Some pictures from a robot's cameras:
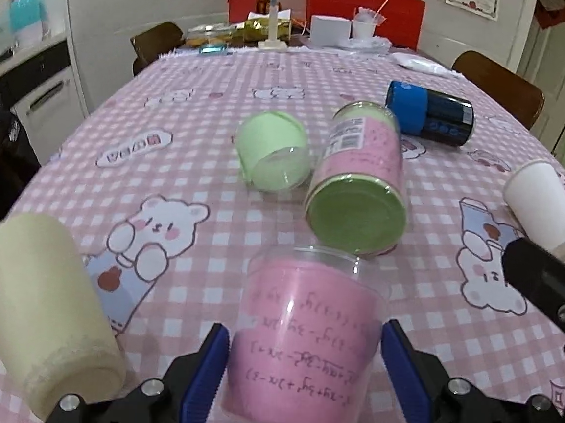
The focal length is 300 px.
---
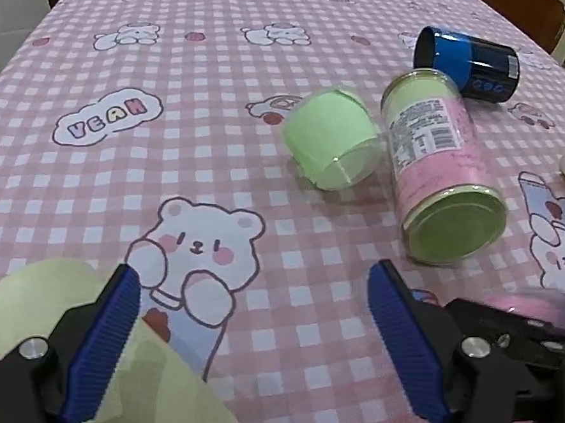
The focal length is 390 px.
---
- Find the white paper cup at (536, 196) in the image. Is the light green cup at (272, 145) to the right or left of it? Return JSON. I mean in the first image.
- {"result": "left"}
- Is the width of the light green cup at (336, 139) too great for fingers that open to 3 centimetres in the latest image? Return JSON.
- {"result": true}
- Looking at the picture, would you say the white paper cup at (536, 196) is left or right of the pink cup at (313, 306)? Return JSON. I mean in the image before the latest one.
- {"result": "right"}
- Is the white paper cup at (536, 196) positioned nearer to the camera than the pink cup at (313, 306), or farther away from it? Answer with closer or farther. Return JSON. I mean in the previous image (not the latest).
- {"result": "farther"}
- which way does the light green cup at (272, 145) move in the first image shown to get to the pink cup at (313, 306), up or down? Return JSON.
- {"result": "down"}
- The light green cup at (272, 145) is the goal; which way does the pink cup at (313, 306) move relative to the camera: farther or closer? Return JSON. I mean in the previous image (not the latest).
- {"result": "farther"}
